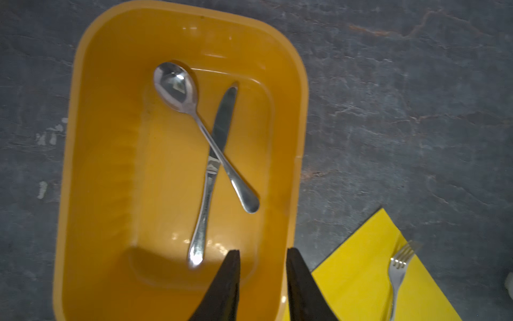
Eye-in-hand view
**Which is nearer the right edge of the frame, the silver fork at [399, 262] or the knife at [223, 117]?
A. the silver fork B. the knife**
A. the silver fork

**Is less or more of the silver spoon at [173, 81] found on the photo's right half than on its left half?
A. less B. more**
A. less

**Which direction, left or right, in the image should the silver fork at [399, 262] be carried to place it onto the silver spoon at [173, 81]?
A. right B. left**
B. left

